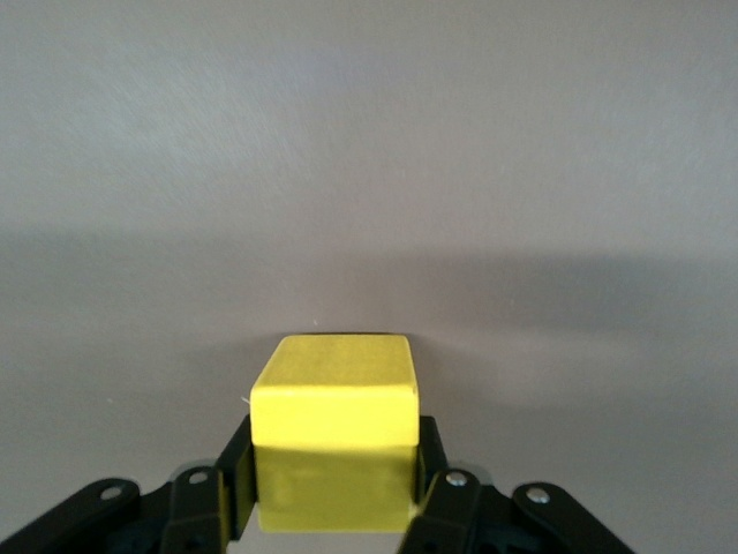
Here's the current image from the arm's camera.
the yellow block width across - 4.8 cm
